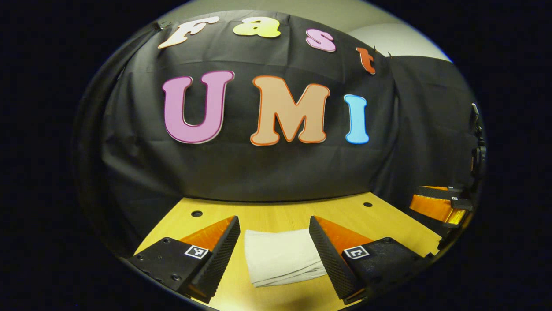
Report the depth value at the surface at (340, 169).
(1) 26 inches
(2) 7 inches
(3) 13 inches
(4) 3 inches
1
Looking at this photo, is the surface at (223, 230) or the surface at (339, 73) farther from where the picture was taken?
(1) the surface at (223, 230)
(2) the surface at (339, 73)
2
So how far away from us is the surface at (257, 151) in this picture?
(1) 36 inches
(2) 7 inches
(3) 13 inches
(4) 21 inches
4
Say the depth of the surface at (289, 161).
(1) 6 inches
(2) 12 inches
(3) 23 inches
3
Identify the one closer to the camera: the surface at (192, 136) or the surface at (385, 212).
(1) the surface at (192, 136)
(2) the surface at (385, 212)
1
